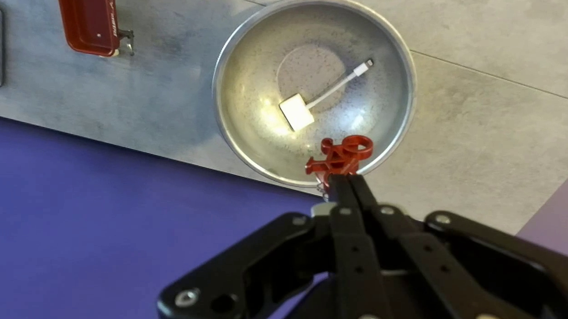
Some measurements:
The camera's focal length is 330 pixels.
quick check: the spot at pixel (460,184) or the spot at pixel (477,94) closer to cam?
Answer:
spot at pixel (477,94)
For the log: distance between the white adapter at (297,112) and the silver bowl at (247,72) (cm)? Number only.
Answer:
7.8
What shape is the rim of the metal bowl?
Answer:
Round
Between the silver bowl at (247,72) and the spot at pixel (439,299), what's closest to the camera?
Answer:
spot at pixel (439,299)
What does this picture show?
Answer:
A black gripper holds a red object at the edge of a metal bowl with a white adapter inside, on a grey surface beside a purple area.
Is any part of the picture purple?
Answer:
Yes
